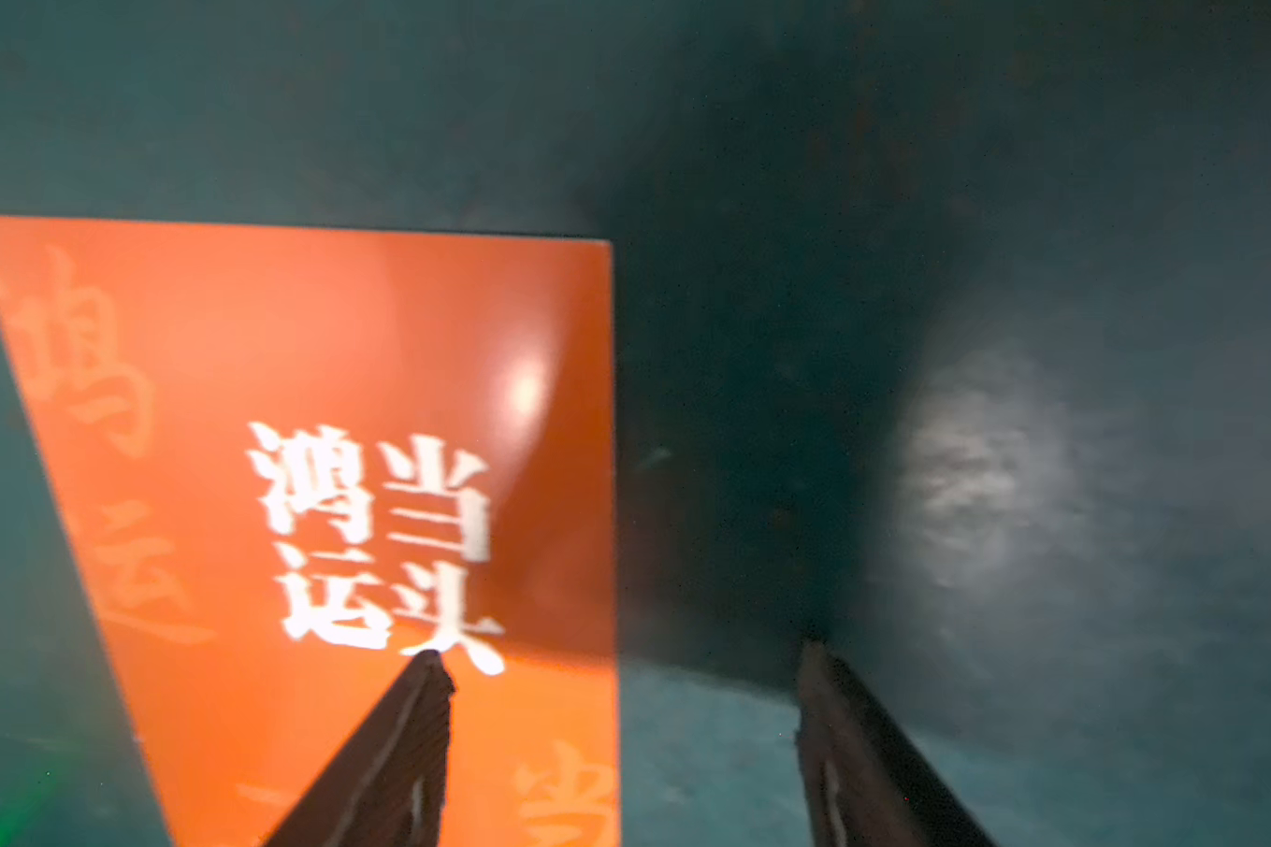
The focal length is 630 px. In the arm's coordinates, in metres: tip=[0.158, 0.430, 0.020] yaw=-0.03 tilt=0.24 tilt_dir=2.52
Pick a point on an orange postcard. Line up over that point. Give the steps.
Orange postcard: at (324, 409)
Where the gripper would land: (616, 652)
Offset right in the image ~ -0.046 m
Offset up in the image ~ 0.037 m
Image right, in the arm's axes = (cos(yaw), sin(yaw)) = (cos(-0.03), sin(-0.03)) = (1.000, -0.030)
Image up, in the arm's axes = (-sin(yaw), cos(yaw)) = (0.030, 1.000)
Move = offset right * image right + offset up * image up = -0.046 * (1.000, -0.030) + 0.037 * (0.030, 1.000) = (-0.045, 0.038) m
Target = tip + move = (0.158, 0.430) + (-0.045, 0.038) = (0.113, 0.468) m
Length of the move = sqrt((-0.045)**2 + 0.038**2) = 0.059 m
Lined up to begin with (within 0.02 m)? 0.059 >= 0.02, so no
